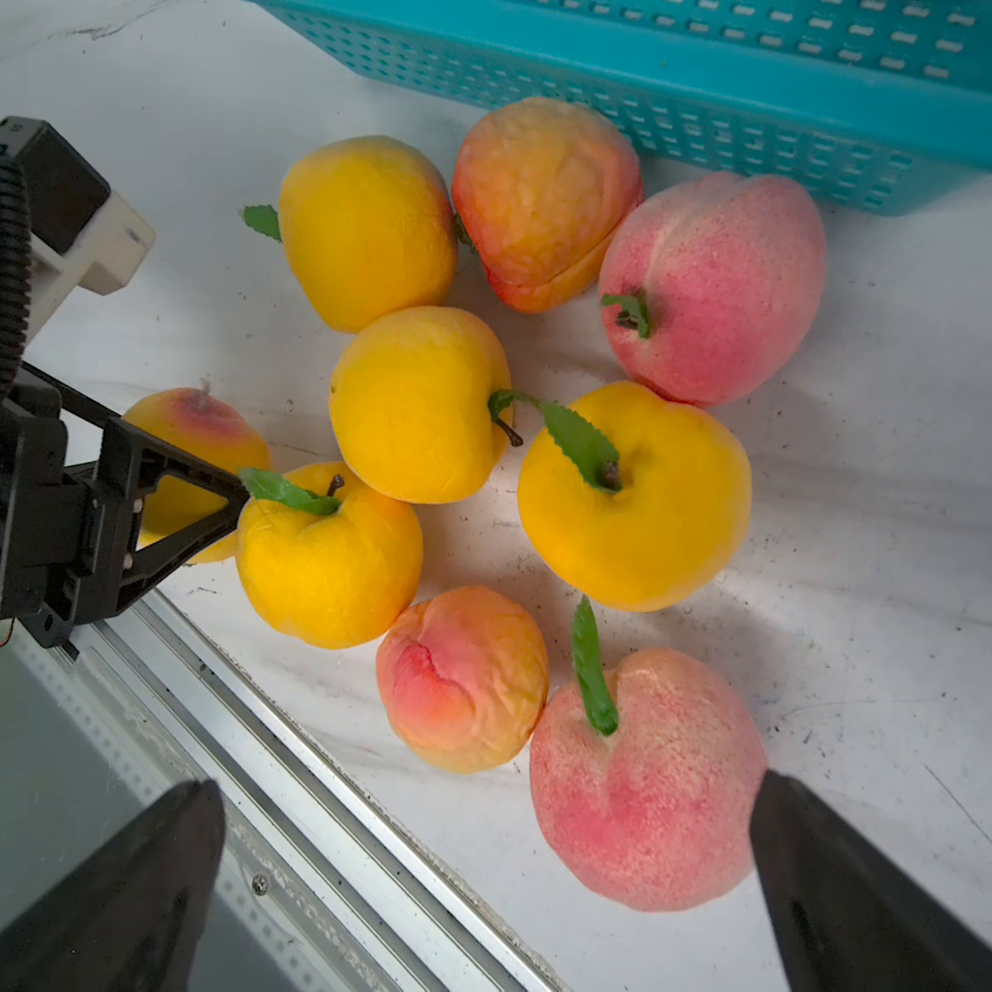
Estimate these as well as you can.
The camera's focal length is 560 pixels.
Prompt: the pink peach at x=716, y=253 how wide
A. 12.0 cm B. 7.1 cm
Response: B

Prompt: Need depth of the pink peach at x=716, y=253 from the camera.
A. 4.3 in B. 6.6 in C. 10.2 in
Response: B

